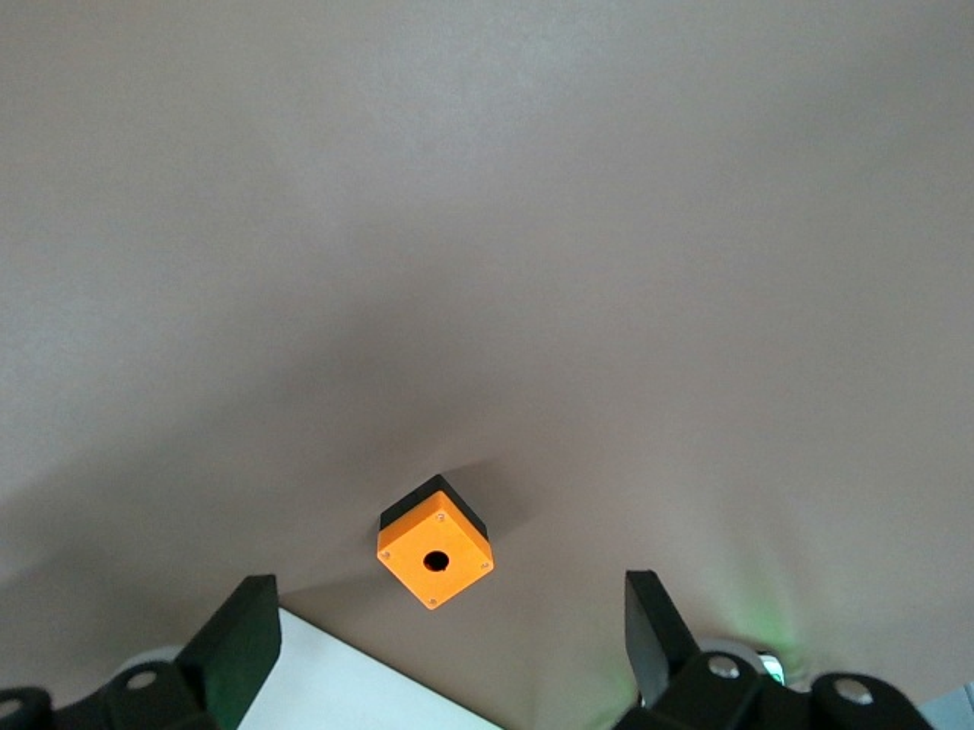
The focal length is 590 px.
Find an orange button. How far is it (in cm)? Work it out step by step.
Pixel: (431, 548)
Edges: (408, 512), (462, 590)
Span in the image = √((462 - 408)² + (590 - 512)²) = 95 px
Actual span ≈ 8.6 cm
Depth = focal length × actual span / span in the image = 590 × 8.6 / 95 = 53.4 cm
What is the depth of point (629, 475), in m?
0.578
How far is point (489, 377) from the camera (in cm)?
52.9
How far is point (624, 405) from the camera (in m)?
0.553
